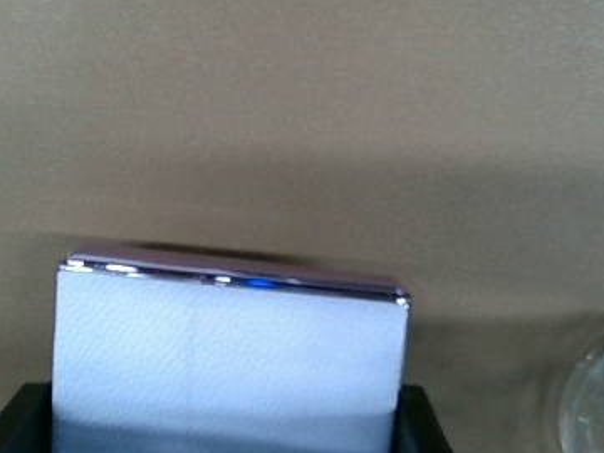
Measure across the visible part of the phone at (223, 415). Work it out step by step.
True size ≈ 7.1 cm
Endpoints: (54, 408), (391, 422)
Size in pixels = sqrt((391 - 54)^2 + (422 - 408)^2) = 337 px
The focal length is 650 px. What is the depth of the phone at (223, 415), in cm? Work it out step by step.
Depth = focal length * true size / size in pixels = 650 * 7.1 / 337 = 13.7 cm
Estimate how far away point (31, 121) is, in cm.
16.3
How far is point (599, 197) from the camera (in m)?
0.176
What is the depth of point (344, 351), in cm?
13.3
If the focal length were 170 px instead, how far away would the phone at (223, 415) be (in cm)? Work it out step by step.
Depth = focal length * true size / size in pixels = 170 * 7.1 / 337 = 3.6 cm
